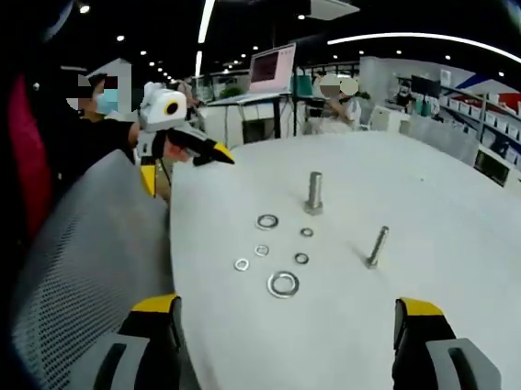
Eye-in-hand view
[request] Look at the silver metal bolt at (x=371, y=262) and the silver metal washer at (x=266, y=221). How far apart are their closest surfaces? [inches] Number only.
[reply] 5.5
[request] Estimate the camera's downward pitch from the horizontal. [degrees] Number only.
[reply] 34
